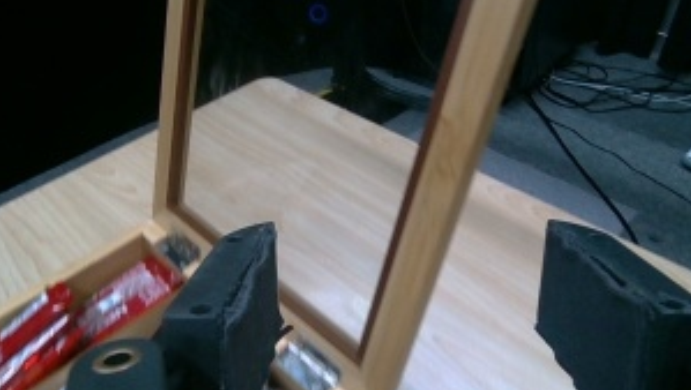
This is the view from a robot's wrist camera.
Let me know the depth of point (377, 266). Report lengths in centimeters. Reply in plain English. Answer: The camera sees point (377, 266) at a depth of 24.8 centimeters.
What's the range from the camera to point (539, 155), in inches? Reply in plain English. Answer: The camera is separated from point (539, 155) by 61.5 inches.
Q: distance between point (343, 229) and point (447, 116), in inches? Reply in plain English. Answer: The distance separating point (343, 229) and point (447, 116) is roughly 3.6 inches.
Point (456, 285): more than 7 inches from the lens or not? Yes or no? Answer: Yes.
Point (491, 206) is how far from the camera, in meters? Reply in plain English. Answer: The range from the camera to point (491, 206) is 0.462 meters.
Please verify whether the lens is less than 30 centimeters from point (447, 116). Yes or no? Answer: Yes.
